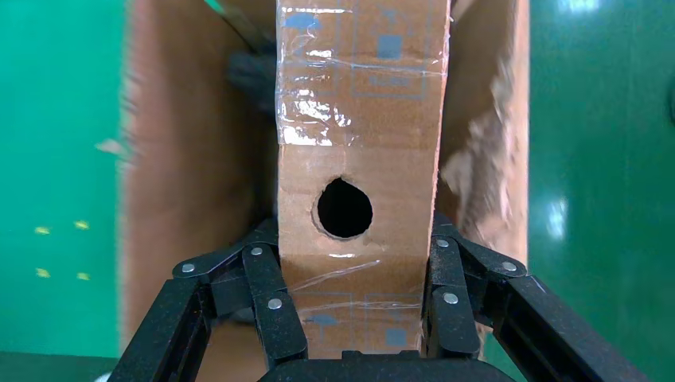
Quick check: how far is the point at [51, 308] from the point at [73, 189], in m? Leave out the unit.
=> 0.183
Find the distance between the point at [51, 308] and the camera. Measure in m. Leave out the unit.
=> 0.507
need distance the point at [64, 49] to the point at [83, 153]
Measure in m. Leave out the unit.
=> 0.139
